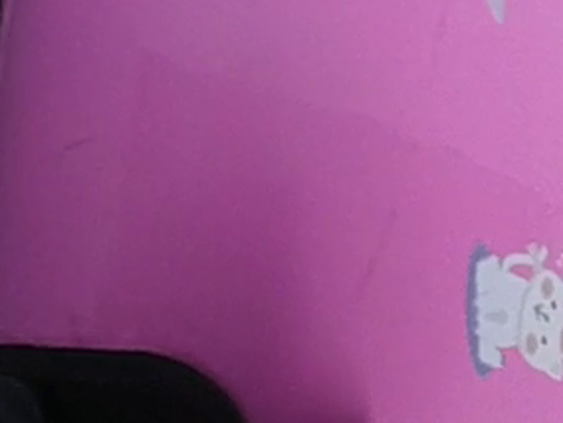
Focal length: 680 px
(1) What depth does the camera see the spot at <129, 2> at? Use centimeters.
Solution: 12.1 cm from the camera.
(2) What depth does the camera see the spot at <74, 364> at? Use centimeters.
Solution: 9.5 cm from the camera.
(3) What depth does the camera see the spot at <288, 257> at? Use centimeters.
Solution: 12.5 cm from the camera.
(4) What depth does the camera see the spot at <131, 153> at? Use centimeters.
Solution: 11.4 cm from the camera.
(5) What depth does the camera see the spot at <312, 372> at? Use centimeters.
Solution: 12.2 cm from the camera.
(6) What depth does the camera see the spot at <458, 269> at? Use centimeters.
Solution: 14.8 cm from the camera.
